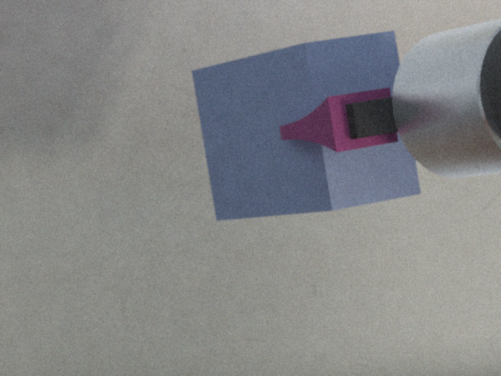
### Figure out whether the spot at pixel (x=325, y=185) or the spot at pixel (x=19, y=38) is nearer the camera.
spot at pixel (x=325, y=185)

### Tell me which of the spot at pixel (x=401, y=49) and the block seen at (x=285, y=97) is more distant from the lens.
spot at pixel (x=401, y=49)

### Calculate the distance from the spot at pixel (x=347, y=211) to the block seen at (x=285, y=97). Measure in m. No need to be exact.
0.29

